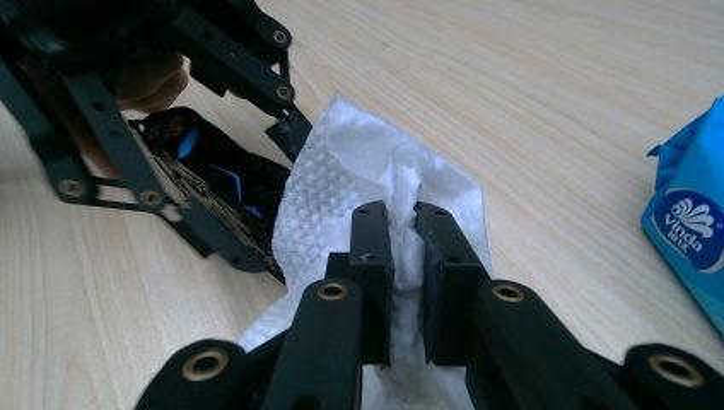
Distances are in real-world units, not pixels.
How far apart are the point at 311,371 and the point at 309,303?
16mm

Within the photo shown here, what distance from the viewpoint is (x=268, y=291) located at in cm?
18.0

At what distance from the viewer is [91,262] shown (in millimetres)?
203

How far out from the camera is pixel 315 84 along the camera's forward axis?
296 millimetres

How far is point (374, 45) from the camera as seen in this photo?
0.329 metres

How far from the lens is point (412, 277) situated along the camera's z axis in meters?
0.088

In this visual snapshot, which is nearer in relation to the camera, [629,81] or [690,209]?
[690,209]

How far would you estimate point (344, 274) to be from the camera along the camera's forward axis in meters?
0.080

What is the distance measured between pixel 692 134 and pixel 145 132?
0.229m

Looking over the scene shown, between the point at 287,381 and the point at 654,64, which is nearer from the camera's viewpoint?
the point at 287,381

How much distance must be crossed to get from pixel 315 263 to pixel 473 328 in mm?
55

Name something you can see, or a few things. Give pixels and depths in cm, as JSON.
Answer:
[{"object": "crumpled white wet wipe", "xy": [342, 181], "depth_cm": 12.0}]

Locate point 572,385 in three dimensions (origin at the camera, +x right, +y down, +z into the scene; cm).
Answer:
(2.7, 2.3, 4.7)

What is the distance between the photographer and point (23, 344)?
175 mm

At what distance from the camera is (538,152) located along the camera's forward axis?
0.724 ft

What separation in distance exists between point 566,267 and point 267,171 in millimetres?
142

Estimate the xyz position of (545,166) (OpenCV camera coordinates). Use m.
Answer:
(0.106, -0.022, 0.213)

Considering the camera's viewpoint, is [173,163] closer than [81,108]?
No
